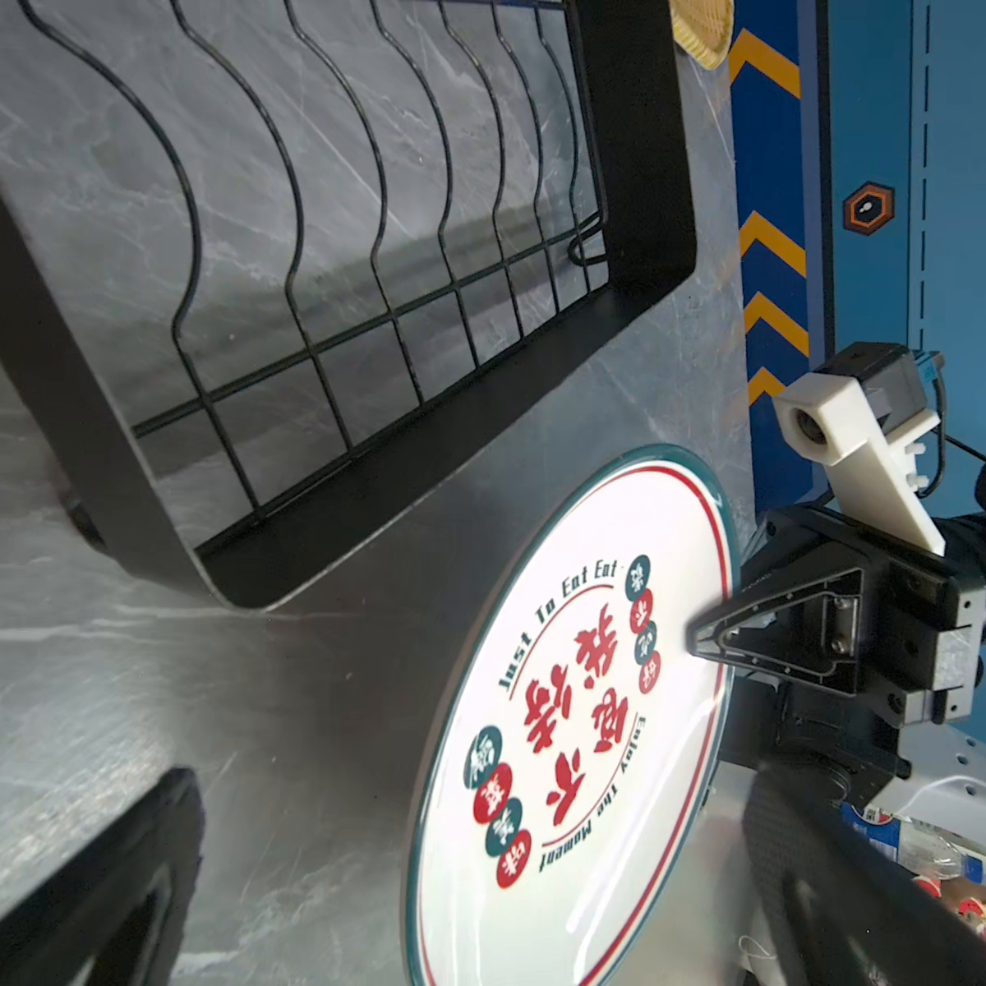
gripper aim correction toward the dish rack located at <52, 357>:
7.0 cm left; 6.5 cm up
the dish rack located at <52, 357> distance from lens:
9.0 cm
